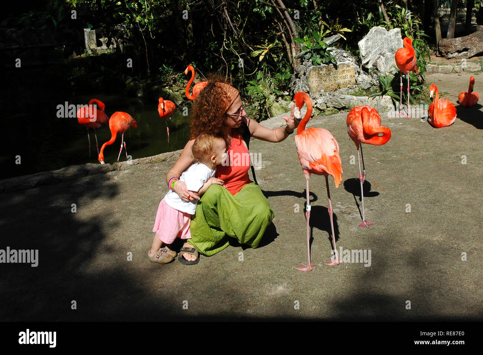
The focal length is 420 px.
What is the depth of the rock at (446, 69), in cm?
1093.8
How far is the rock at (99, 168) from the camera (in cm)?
575.4
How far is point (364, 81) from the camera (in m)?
8.48
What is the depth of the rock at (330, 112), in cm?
821.9
